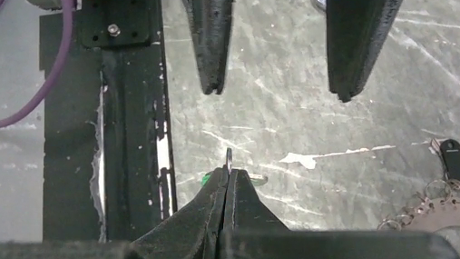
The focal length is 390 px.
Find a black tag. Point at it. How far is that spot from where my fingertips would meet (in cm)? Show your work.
Where the fingertips would meet: pixel (231, 179), depth ≈ 14.9 cm
Black tag: pixel (452, 152), depth ≈ 38.8 cm
Forward = object depth - fingertip depth = 38.8 - 14.9 = 23.9 cm
Right of the fingertips ≈ 20.9 cm
Down from the fingertips ≈ 0.3 cm
Straight-line distance = √(forward² + right² + down²) = √(23.9² + 20.9² + 0.3²) = 31.8 cm
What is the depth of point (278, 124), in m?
0.394
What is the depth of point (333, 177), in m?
0.379
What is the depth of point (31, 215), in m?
0.356
